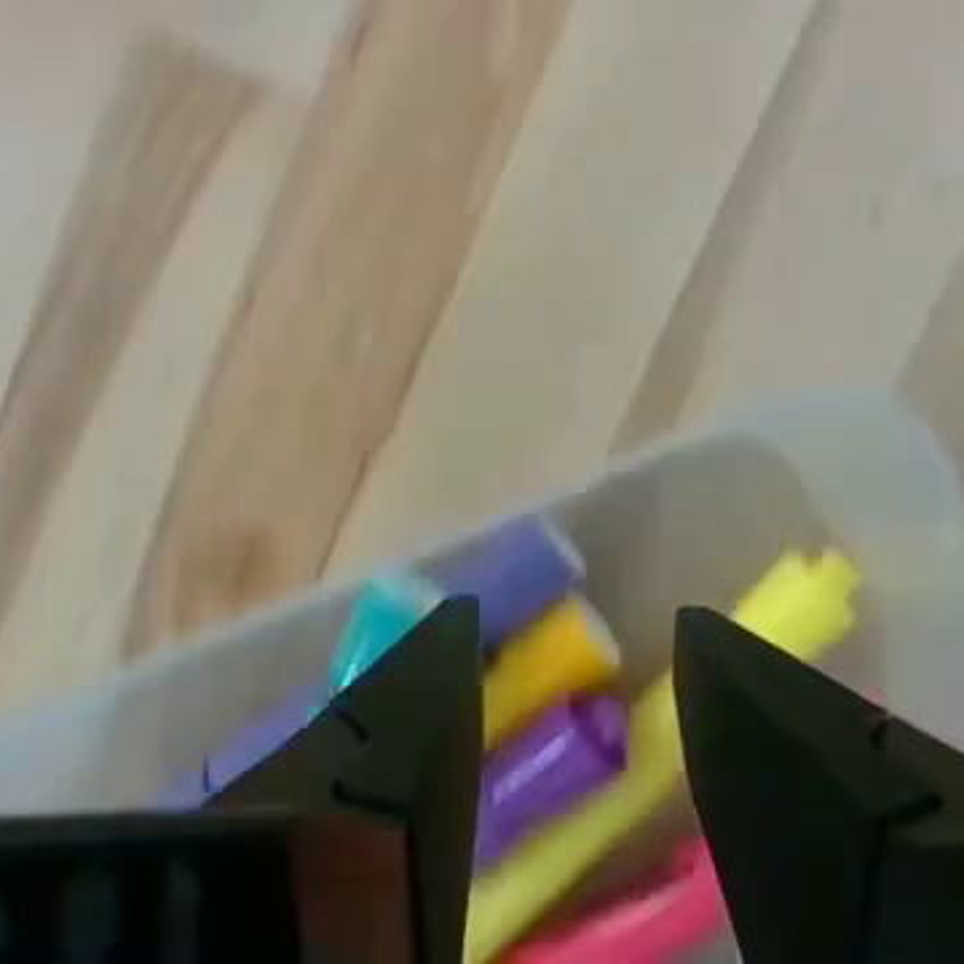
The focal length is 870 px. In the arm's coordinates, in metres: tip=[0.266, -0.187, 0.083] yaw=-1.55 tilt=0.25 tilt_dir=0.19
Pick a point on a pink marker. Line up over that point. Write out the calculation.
Pink marker: pixel (665, 922)
Going straight down, the gripper lands at: (574, 549)
Offset right in the picture ≈ 0.018 m
Offset up in the picture ≈ -0.075 m
Picture right, in the arm's axes = (cos(yaw), sin(yaw)) = (cos(-1.55), sin(-1.55)) = (0.021, -1.000)
Picture up, in the arm's axes = (-sin(yaw), cos(yaw)) = (1.000, 0.021)
Move = offset right * picture right + offset up * picture up = 0.018 * (0.021, -1.000) + (-0.075) * (1.000, 0.021) = (-0.075, -0.020) m
Target = tip + move = (0.266, -0.187) + (-0.075, -0.020) = (0.191, -0.207) m
Distance to move = sqrt((-0.075)^2 + (-0.020)^2) = 0.078 m
Lined up before the move (within 0.02 m)? 0.078 >= 0.02, so no
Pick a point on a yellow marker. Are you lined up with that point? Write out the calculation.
Yellow marker: pixel (558, 660)
Going straight down, the gripper lands at: (574, 549)
Offset right in the picture ≈ -0.003 m
Offset up in the picture ≈ -0.020 m
Picture right, in the arm's axes = (cos(yaw), sin(yaw)) = (cos(-1.55), sin(-1.55)) = (0.021, -1.000)
Picture up, in the arm's axes = (-sin(yaw), cos(yaw)) = (1.000, 0.021)
Move = offset right * picture right + offset up * picture up = -0.003 * (0.021, -1.000) + (-0.020) * (1.000, 0.021) = (-0.020, 0.003) m
Target = tip + move = (0.266, -0.187) + (-0.020, 0.003) = (0.246, -0.184) m
Distance to move = sqrt((-0.020)^2 + 0.003^2) = 0.02022 m
Lined up (within 0.02 m)? 0.02022 >= 0.02, so no
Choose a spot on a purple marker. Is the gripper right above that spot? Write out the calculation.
Purple marker: pixel (563, 759)
Going straight down, the gripper lands at: (574, 549)
Offset right in the picture ≈ -0.003 m
Offset up in the picture ≈ -0.038 m
Picture right, in the arm's axes = (cos(yaw), sin(yaw)) = (cos(-1.55), sin(-1.55)) = (0.021, -1.000)
Picture up, in the arm's axes = (-sin(yaw), cos(yaw)) = (1.000, 0.021)
Move = offset right * picture right + offset up * picture up = -0.003 * (0.021, -1.000) + (-0.038) * (1.000, 0.021) = (-0.038, 0.002) m
Target = tip + move = (0.266, -0.187) + (-0.038, 0.002) = (0.228, -0.185) m
Distance to move = sqrt((-0.038)^2 + 0.002^2) = 0.038 m
Lined up (within 0.02 m)? 0.038 >= 0.02, so no
